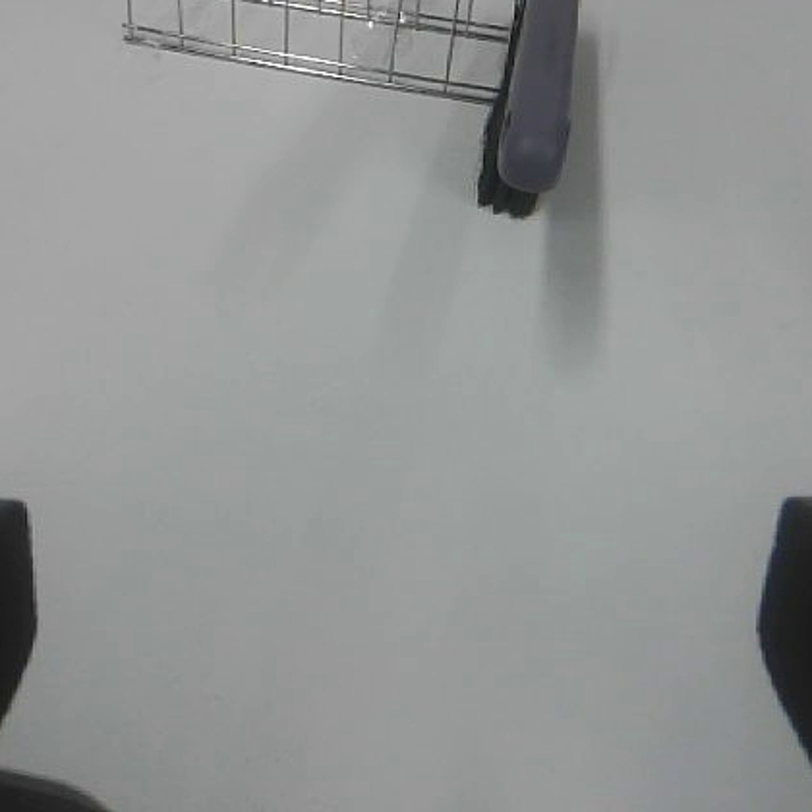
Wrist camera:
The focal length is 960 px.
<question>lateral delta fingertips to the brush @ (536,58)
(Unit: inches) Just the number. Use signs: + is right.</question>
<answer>2.7</answer>
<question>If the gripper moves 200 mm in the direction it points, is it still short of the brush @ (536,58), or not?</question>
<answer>Yes</answer>
